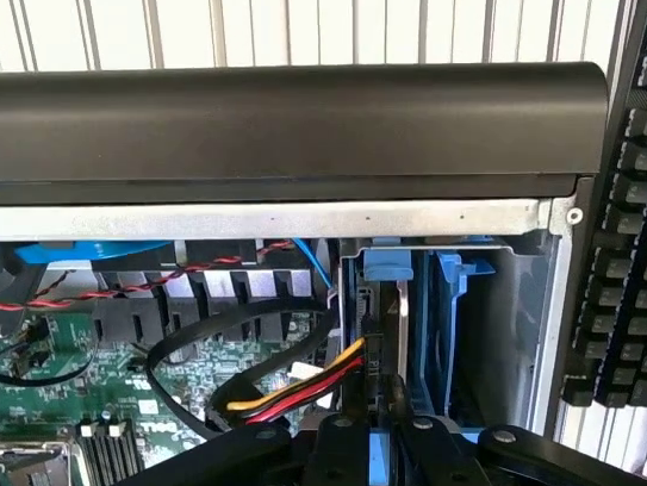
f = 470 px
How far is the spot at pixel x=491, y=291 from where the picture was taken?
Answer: 8.2 inches
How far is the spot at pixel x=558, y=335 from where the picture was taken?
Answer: 5.9 inches
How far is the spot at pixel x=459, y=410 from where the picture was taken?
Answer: 8.7 inches
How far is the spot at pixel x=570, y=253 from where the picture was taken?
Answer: 5.6 inches
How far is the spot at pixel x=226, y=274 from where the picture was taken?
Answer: 8.8 inches
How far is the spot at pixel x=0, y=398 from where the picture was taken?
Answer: 13.8 inches
